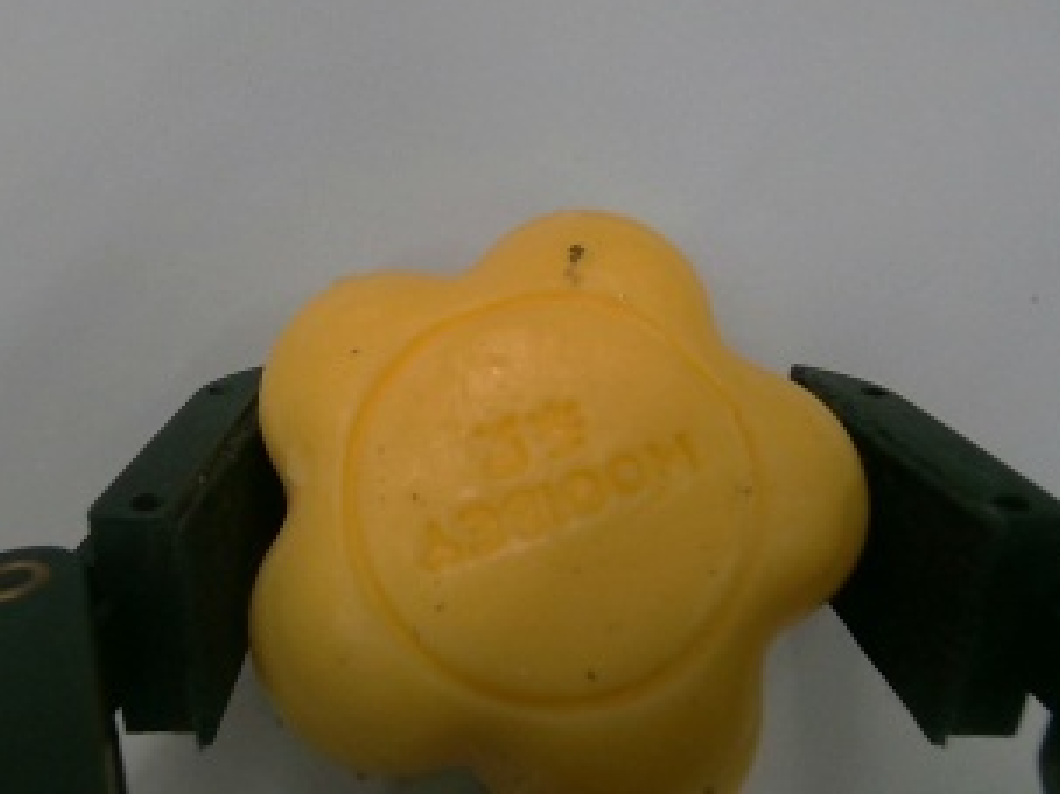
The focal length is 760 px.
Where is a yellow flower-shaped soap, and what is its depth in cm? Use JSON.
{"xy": [575, 487], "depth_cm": 6.1}
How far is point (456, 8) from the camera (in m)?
0.13
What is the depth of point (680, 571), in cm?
6.1
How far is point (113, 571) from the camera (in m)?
0.07
